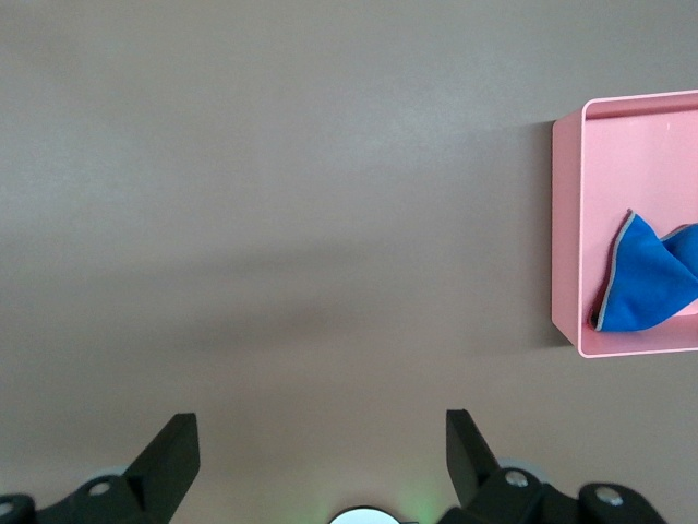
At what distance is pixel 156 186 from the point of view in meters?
0.620

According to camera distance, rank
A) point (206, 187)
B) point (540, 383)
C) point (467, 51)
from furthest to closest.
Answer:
point (540, 383), point (206, 187), point (467, 51)

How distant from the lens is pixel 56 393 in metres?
0.692

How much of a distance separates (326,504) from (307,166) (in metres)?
0.564

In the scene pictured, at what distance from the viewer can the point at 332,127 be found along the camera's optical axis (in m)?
0.596

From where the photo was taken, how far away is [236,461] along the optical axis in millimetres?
706

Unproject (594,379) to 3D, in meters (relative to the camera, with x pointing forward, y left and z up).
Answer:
(0.658, -0.383, -0.182)

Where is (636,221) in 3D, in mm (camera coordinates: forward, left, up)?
(595, -405, 61)

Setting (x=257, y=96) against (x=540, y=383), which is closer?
(x=257, y=96)

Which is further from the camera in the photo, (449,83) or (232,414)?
(232,414)

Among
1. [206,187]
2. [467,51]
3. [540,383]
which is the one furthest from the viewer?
[540,383]

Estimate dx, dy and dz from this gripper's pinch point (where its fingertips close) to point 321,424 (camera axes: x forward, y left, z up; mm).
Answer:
(524, 39, -202)

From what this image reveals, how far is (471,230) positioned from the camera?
619 mm

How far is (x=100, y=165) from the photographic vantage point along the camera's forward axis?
24.26 inches

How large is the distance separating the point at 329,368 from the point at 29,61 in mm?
620

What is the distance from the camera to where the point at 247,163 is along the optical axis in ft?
1.999

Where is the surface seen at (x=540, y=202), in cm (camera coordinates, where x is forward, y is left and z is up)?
(60.8, -27.3, 8.9)

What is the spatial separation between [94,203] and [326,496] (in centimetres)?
60.1

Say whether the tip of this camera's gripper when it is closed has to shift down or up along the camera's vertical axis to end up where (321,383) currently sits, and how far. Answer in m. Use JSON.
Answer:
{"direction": "down", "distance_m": 0.132}

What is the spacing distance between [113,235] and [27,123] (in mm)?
196

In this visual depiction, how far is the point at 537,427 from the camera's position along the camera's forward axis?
67.7 cm

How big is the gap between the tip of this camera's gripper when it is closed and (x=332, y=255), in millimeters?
474

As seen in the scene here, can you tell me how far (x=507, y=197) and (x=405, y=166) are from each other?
0.508ft

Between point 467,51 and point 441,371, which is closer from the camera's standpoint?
point 467,51

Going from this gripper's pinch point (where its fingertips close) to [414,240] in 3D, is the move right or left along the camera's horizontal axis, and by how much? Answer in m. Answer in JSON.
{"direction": "right", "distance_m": 0.104}

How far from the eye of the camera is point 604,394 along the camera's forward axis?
0.663 meters

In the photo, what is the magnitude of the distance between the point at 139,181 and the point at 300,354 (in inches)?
13.97
